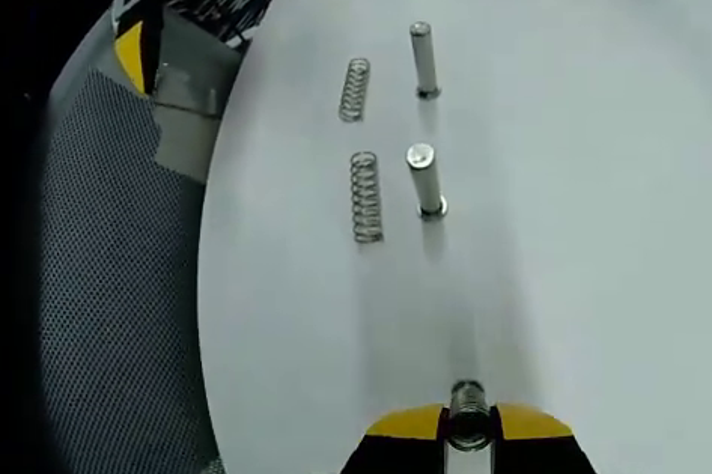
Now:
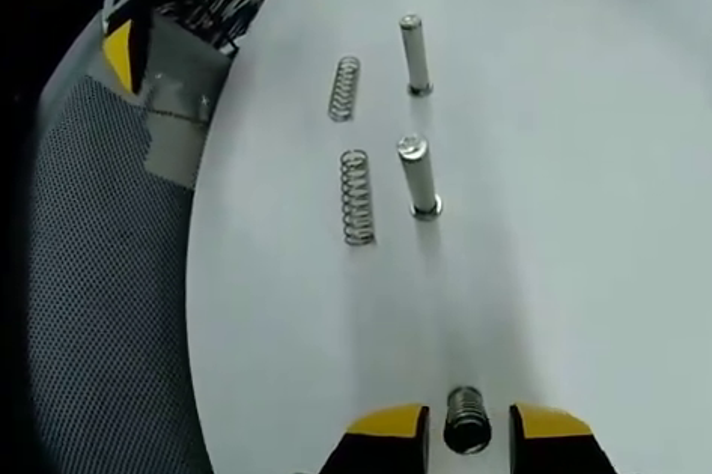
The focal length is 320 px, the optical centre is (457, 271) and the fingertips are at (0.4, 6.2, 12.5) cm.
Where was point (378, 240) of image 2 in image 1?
[386, 238]
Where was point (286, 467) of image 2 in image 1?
[300, 464]
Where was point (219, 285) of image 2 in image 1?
[230, 279]
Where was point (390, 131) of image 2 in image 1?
[399, 132]
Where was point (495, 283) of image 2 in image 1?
[499, 281]
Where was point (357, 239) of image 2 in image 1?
[366, 237]
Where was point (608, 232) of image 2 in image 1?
[608, 235]
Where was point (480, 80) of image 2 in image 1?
[487, 83]
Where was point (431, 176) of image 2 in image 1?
[437, 180]
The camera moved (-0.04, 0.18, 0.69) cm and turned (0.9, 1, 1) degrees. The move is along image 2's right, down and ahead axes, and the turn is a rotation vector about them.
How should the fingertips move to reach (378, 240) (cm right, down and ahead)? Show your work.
Same point in image 1: (386, 238)
Lens distortion: small
Corrected for the turn = (386, 238) rotated by (-0.9, -1, -1) degrees = (380, 244)
Shift in y = 244 - 240 = 4 px, too small to triangulate
Depth ~ 16.4 cm
Right of the camera ~ -4.2 cm
Down from the camera ~ -1.6 cm
Offset = (right, down, depth) - fingertips = (-4.2, -1.6, 16.4) - (0.4, 6.2, 12.5) = (-4.6, -7.8, 3.9) cm
Between the fingers? no
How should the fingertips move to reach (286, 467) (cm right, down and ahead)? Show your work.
Same point in image 1: (300, 464)
Lens distortion: too large to triangulate
Depth ~ 13.5 cm
Right of the camera ~ -9.6 cm
Down from the camera ~ 11.0 cm
Offset = (right, down, depth) - fingertips = (-9.6, 11.0, 13.5) - (0.4, 6.2, 12.5) = (-10.0, 4.8, 1.0) cm
Between the fingers? no
